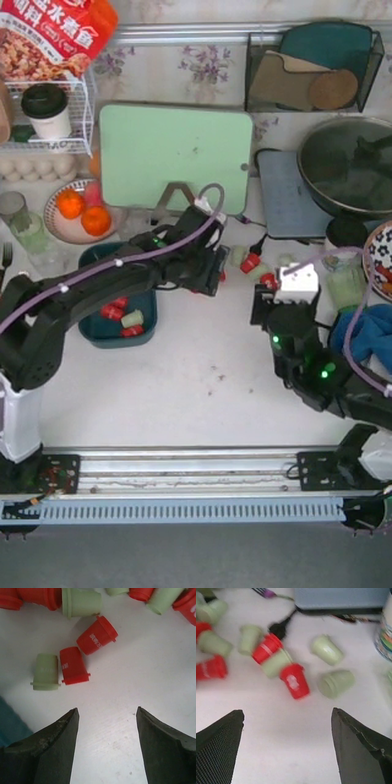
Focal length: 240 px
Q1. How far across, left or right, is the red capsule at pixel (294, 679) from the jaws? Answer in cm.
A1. Right by 1.5 cm.

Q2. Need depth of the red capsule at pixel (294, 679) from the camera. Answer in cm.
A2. 31.3 cm.

